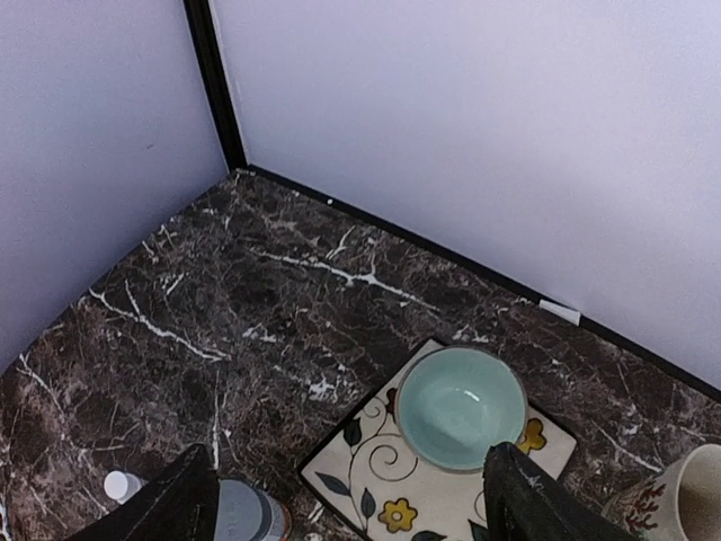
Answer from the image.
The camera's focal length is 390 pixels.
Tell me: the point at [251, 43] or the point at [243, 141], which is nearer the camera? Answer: the point at [251, 43]
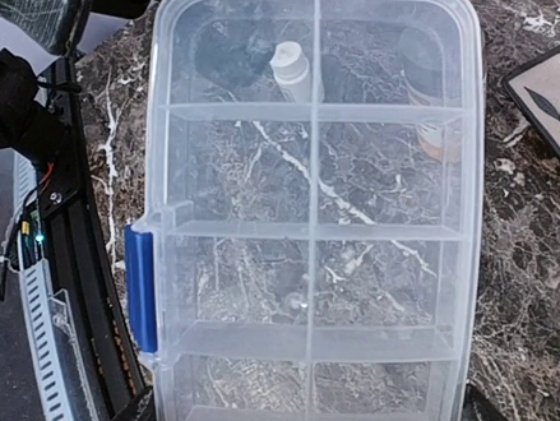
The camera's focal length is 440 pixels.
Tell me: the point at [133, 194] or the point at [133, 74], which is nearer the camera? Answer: the point at [133, 194]
